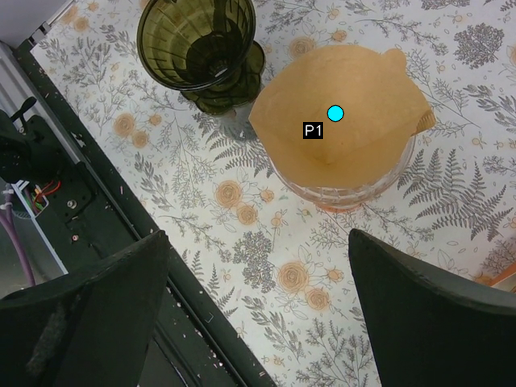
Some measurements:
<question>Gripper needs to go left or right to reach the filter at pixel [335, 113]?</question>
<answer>The filter at pixel [335, 113]? right.</answer>
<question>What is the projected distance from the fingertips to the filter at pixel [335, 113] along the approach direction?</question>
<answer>Roughly 13.6 centimetres ahead of the tips.</answer>
